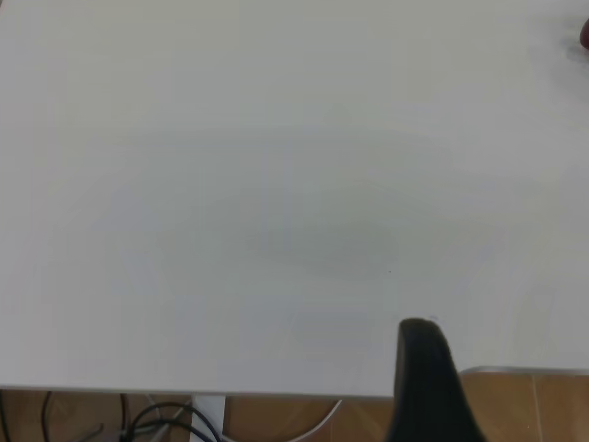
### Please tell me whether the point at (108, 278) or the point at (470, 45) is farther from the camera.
the point at (470, 45)

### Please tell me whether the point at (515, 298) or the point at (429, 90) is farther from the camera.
the point at (429, 90)

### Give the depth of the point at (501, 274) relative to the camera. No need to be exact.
50cm

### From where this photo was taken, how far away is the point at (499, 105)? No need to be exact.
56cm

